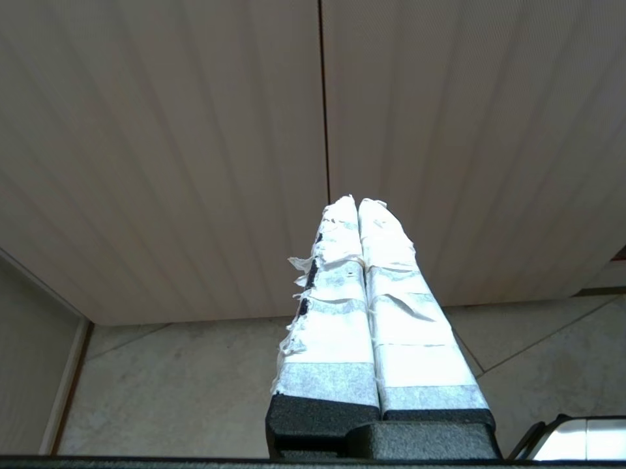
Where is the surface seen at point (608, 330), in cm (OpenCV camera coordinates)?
(50.8, 16.5, 70.8)

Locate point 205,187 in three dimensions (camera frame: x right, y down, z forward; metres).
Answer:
(-0.110, -0.049, 0.440)

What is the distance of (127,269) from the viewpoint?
570mm

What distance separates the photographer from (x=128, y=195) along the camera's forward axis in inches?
17.56

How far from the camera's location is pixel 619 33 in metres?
0.312

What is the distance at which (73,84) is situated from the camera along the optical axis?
1.104 feet

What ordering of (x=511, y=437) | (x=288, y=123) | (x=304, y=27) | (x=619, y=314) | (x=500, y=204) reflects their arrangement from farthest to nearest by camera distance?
1. (x=619, y=314)
2. (x=511, y=437)
3. (x=500, y=204)
4. (x=288, y=123)
5. (x=304, y=27)

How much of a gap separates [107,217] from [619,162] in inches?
21.67

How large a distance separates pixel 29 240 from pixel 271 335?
1.296ft

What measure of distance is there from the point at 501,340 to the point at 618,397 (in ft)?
0.619

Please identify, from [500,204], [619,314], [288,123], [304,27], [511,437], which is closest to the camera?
[304,27]

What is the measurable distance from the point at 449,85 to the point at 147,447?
2.178ft

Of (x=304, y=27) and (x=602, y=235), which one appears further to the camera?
(x=602, y=235)

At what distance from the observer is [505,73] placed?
34.0cm

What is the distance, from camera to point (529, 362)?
690 millimetres

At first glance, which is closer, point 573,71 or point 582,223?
point 573,71

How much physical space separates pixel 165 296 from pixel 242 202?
257 mm

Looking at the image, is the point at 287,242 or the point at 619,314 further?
the point at 619,314

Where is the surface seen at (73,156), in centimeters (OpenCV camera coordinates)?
(-22.4, -7.3, 39.9)

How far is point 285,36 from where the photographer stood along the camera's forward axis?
1.011ft

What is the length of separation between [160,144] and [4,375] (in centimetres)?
43.3

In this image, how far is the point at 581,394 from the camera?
0.655 meters

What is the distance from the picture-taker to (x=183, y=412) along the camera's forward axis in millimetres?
678
